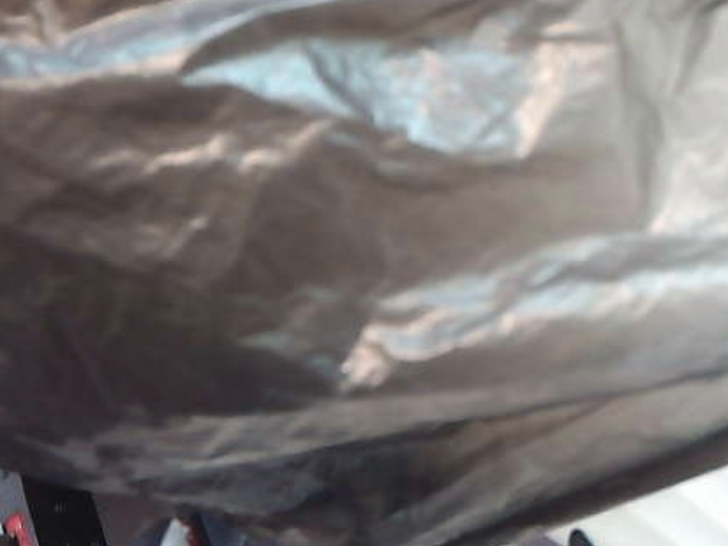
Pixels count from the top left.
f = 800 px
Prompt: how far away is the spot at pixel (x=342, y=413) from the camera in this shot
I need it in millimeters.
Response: Maybe 82 millimeters.

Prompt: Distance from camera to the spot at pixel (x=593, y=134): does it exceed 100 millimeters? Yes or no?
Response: No.

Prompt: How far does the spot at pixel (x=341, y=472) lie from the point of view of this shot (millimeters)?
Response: Maybe 118 millimeters.

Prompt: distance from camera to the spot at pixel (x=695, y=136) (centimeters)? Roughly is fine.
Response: Roughly 7 centimeters from the viewpoint.

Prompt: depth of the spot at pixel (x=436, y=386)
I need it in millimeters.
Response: About 77 millimeters.

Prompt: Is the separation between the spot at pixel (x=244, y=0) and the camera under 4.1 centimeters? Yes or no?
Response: No.

